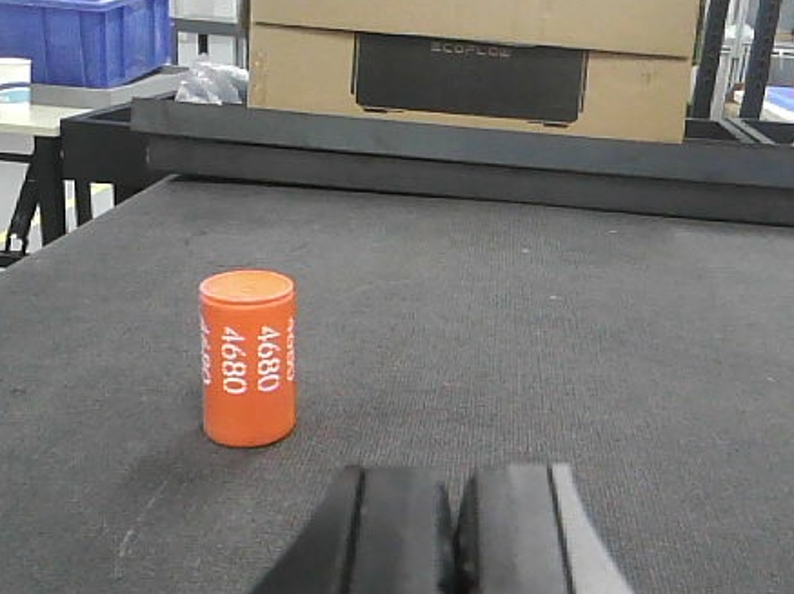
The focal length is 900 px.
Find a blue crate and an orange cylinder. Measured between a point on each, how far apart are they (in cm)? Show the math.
Blue crate: at (51, 26), depth ≈ 142.2 cm
Orange cylinder: at (246, 356), depth ≈ 41.5 cm
Gap across the image ≈ 67.4 cm
Depth gap = 142.2 − 41.5 = 100.7 cm
Straight-line distance = √(gap across the image² + depth gap²) = √(67.4² + 100.7²) = 121.2 cm
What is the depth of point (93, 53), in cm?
142.2
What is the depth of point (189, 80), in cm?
138.6
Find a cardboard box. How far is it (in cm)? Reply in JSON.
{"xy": [478, 9], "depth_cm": 89.1}
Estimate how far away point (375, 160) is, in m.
0.915
